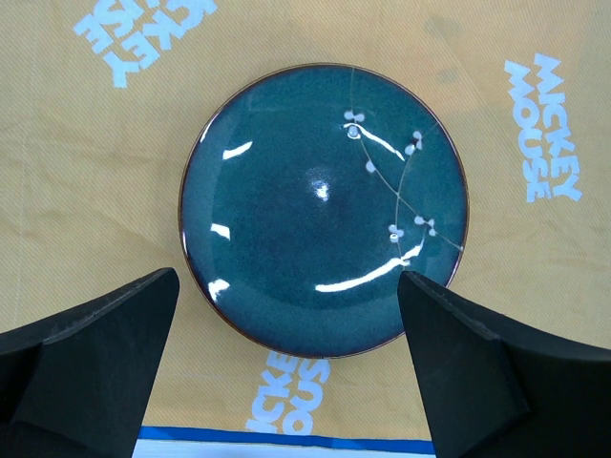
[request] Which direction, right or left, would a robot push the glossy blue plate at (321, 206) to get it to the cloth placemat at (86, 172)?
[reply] left
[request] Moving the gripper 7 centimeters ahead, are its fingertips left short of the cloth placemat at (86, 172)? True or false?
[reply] true
